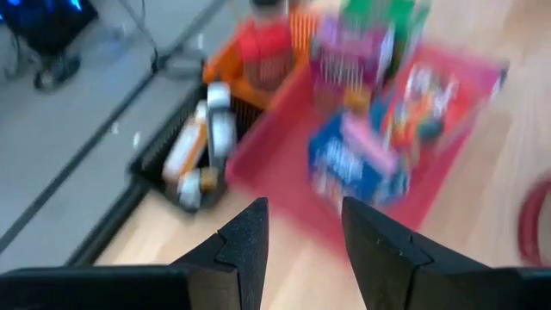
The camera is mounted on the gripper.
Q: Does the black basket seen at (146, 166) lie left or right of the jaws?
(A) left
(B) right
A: (A)
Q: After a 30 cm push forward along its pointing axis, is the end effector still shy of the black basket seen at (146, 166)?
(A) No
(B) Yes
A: (A)
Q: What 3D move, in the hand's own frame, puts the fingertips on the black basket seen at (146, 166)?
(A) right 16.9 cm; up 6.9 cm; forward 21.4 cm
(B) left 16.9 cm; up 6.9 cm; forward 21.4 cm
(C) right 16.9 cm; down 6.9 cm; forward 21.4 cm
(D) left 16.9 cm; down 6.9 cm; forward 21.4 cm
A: (D)
